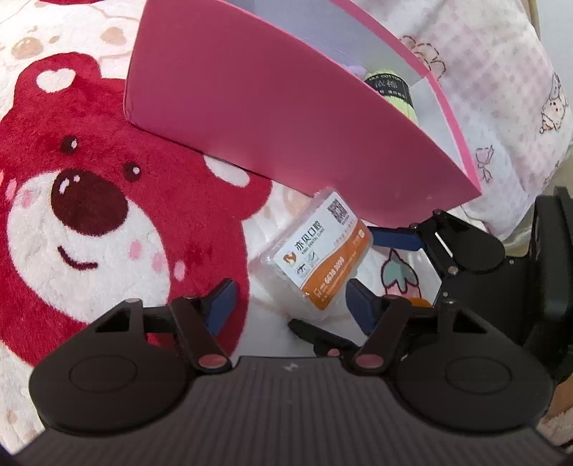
distance the spot at (258, 27) and the spot at (212, 199)
A) 20 centimeters B) 11 centimeters
B
what depth is the spot at (319, 102) at
A) 14 centimeters B) 6 centimeters
A
How much farther from the camera is the spot at (503, 225) than the spot at (290, 42)?
A) 58 centimeters B) 33 centimeters
B
